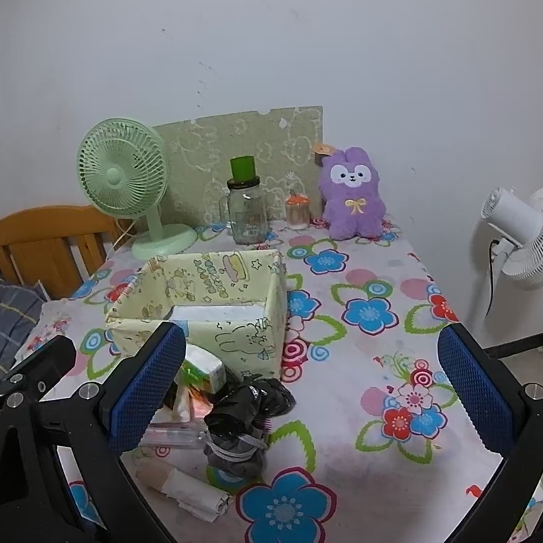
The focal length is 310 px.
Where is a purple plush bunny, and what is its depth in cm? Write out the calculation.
Pixel: (350, 179)
Edges: (324, 197), (378, 190)
Apparent size = sqrt((378 - 324)^2 + (197 - 190)^2) = 54 px
True size: about 12.2 cm
Distance from the camera = focal length * true size / apparent size = 310 * 12.2 / 54 = 70.0 cm
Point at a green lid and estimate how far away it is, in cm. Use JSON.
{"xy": [243, 166], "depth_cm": 61.1}
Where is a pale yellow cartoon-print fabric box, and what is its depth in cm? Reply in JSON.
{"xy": [245, 278], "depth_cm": 42.6}
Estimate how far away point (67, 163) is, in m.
0.692
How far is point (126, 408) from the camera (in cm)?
6.3
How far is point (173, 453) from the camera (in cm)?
22.9
